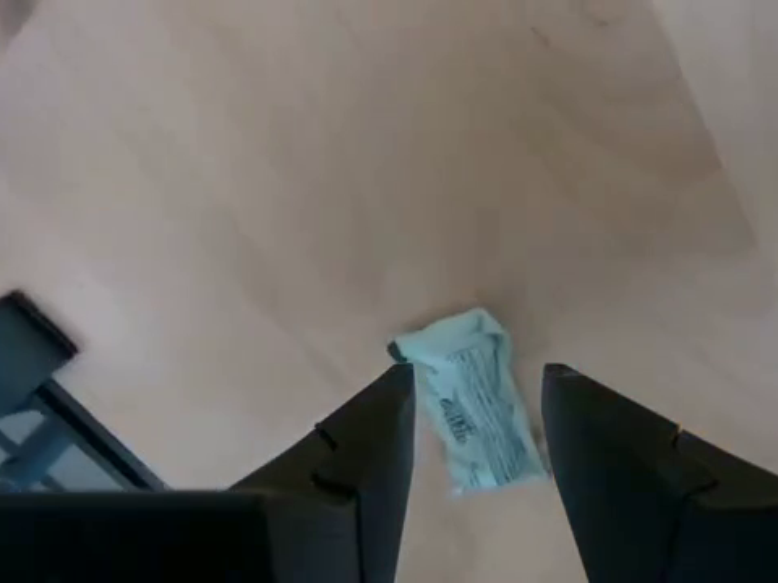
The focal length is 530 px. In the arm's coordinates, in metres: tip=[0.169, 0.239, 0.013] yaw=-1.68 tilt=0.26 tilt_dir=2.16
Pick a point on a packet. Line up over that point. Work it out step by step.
Packet: at (474, 408)
Spot straight below the gripper: (486, 332)
Error right in the image ≈ -0.001 m
Error up in the image ≈ -0.023 m
Image right, in the arm's axes = (cos(yaw), sin(yaw)) = (cos(-1.68), sin(-1.68)) = (-0.109, -0.994)
Image up, in the arm's axes = (-sin(yaw), cos(yaw)) = (0.994, -0.109)
Move = error right × image right + error up × image up = -0.001 × (-0.109, -0.994) + (-0.023) × (0.994, -0.109) = (-0.023, 0.004) m
Target = tip + move = (0.169, 0.239) + (-0.023, 0.004) = (0.146, 0.243) m
Distance to move = √((-0.023)² + 0.004²) = 0.023 m
Already lined up (within 0.02 m)? 0.023 ≥ 0.02, so no
